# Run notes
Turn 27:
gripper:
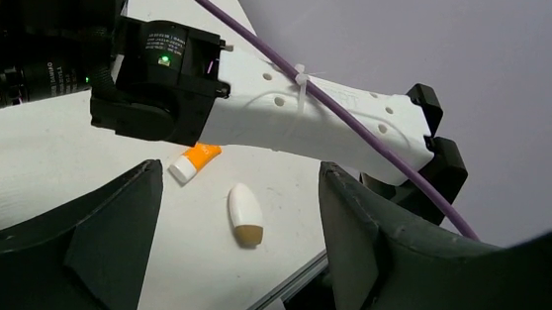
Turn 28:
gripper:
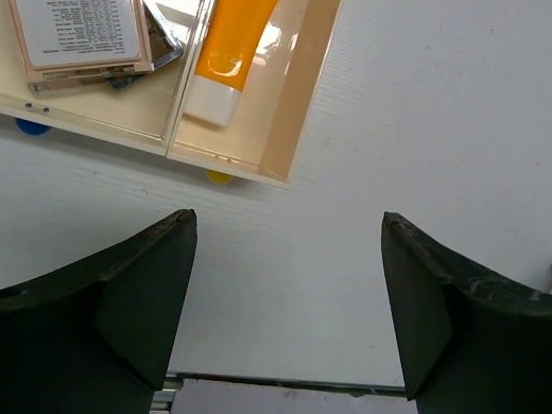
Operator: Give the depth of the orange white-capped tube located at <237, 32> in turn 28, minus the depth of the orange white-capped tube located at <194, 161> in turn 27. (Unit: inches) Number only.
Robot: -11.5
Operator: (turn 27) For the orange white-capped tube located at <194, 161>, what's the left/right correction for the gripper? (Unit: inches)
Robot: 3.3 to the left
